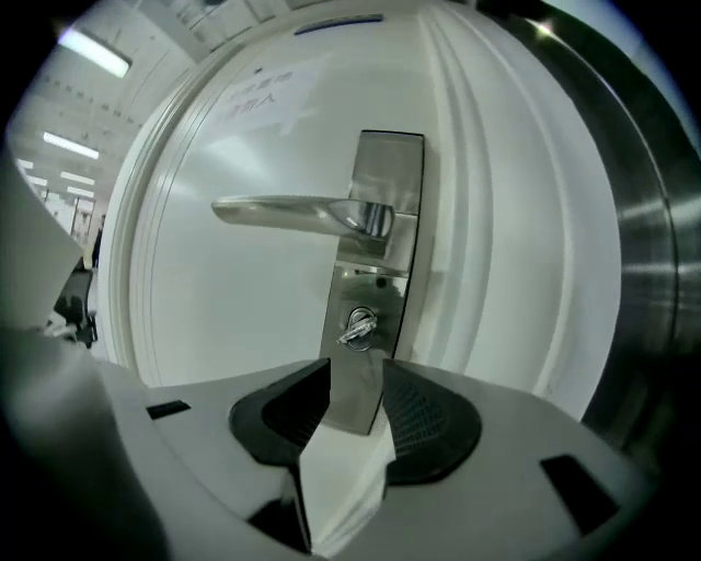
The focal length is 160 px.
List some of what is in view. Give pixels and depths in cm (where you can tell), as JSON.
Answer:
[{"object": "key", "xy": [358, 328], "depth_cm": 13.7}, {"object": "metal lock plate", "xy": [390, 165], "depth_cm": 13.9}, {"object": "paper sign", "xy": [257, 92]}, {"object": "white door", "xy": [219, 330], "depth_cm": 18.1}, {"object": "lever handle", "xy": [289, 212], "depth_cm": 9.1}]

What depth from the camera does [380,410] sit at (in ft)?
0.436

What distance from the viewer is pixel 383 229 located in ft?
0.289

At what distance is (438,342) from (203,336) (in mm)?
295

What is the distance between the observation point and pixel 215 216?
188 millimetres

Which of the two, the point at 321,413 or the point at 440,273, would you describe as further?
the point at 440,273

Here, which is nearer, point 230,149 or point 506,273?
point 506,273

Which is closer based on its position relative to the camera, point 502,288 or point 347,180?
point 502,288

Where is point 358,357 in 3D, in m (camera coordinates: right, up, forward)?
(0.005, -0.068, 0.137)

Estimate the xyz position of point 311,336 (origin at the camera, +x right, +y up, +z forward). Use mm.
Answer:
(-40, -57, 156)

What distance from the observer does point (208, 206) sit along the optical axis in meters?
0.192

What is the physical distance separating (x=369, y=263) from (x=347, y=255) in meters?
0.020

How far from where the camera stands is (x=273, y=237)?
16.7 centimetres

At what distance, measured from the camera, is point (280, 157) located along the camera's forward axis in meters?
0.170

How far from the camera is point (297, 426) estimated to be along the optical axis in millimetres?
63

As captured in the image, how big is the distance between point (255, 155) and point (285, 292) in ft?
0.644

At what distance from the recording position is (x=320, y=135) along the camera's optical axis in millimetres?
161

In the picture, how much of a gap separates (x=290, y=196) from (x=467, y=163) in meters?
0.139
